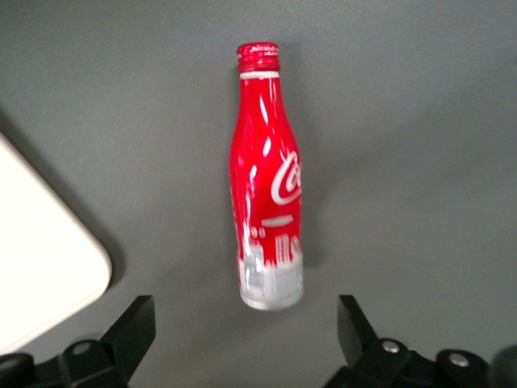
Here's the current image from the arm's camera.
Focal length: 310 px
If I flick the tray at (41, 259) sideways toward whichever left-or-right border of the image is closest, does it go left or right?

Left

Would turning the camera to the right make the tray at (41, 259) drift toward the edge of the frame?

Yes

